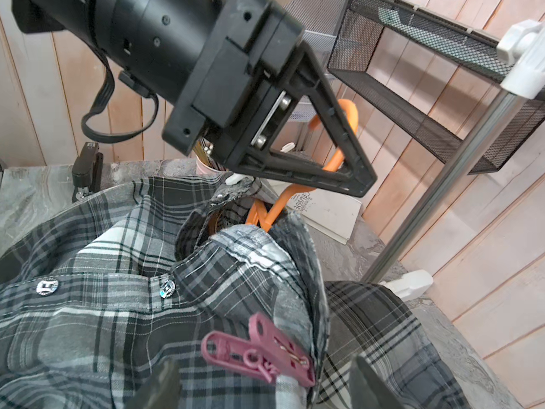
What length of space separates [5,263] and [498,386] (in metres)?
0.67

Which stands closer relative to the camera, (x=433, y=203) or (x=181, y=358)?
(x=181, y=358)

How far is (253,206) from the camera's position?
0.22 m

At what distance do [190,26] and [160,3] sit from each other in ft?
0.05

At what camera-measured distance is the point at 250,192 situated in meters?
0.21

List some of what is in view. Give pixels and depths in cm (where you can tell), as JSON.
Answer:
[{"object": "pink clothespin", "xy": [258, 353]}, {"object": "grey checked shirt", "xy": [88, 313], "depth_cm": 17.7}]

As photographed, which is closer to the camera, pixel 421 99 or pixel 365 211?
pixel 421 99

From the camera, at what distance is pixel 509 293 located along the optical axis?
48.0 cm

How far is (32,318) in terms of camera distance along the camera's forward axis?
0.17m

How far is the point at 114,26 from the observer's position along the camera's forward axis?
12.9 cm

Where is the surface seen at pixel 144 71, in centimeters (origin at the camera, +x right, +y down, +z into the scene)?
(-6.3, -6.0, 13.8)

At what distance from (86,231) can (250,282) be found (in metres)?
0.15

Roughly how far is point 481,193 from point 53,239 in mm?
625

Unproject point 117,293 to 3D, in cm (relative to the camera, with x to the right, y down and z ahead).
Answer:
(-10.9, 5.8, 19.3)

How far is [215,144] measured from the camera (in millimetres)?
140

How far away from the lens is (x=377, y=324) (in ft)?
0.84

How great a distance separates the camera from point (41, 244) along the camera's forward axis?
21.1 centimetres

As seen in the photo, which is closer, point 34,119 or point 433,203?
point 433,203
